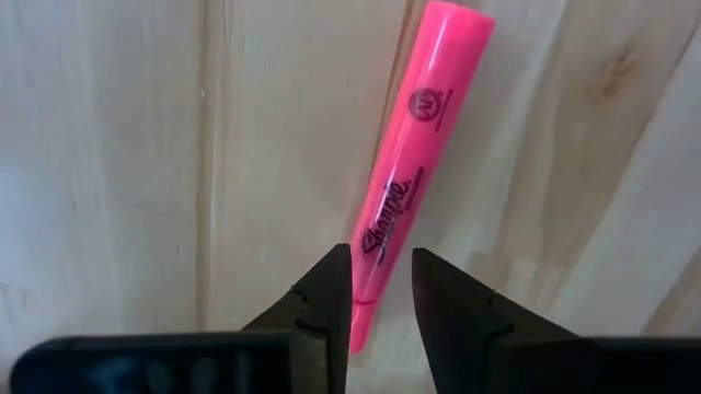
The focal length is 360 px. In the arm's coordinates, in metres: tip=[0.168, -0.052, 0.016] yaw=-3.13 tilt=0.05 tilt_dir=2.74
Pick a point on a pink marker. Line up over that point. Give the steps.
Pink marker: pixel (456, 29)
Where the gripper would land: (384, 253)
Offset right in the picture ≈ 0.015 m
Offset up in the picture ≈ 0.065 m
Picture right, in the arm's axes = (cos(yaw), sin(yaw)) = (cos(-3.13), sin(-3.13)) = (-1.000, -0.012)
Picture up, in the arm's axes = (-sin(yaw), cos(yaw)) = (0.012, -1.000)
Move = offset right · picture right + offset up · picture up = 0.015 · (-1.000, -0.012) + 0.065 · (0.012, -1.000) = (-0.014, -0.065) m
Goal = tip + move = (0.168, -0.052) + (-0.014, -0.065) = (0.154, -0.117) m
Distance to move = √((-0.014)² + (-0.065)²) = 0.066 m
Lined up to begin with (within 0.02 m)? 0.066 ≥ 0.02, so no
